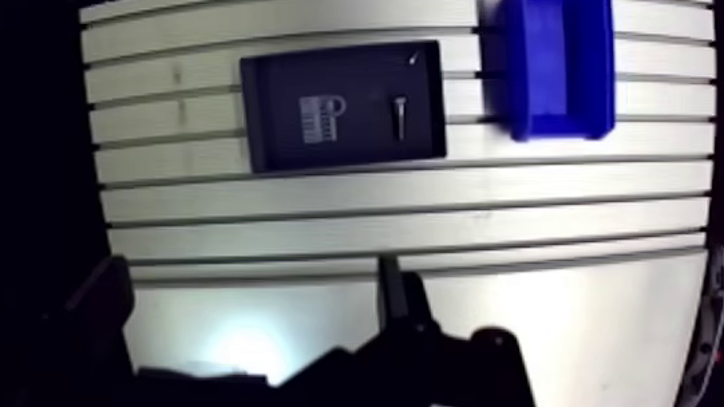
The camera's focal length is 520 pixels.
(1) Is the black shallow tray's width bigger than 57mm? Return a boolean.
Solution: True
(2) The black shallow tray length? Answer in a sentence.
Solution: The estimate for the length of the black shallow tray is 207mm.
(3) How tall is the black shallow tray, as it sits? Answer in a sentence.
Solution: The black shallow tray rises 30mm from the table.
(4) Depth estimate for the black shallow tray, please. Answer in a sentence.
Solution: In camera coordinates, the black shallow tray has a depth of 547mm.
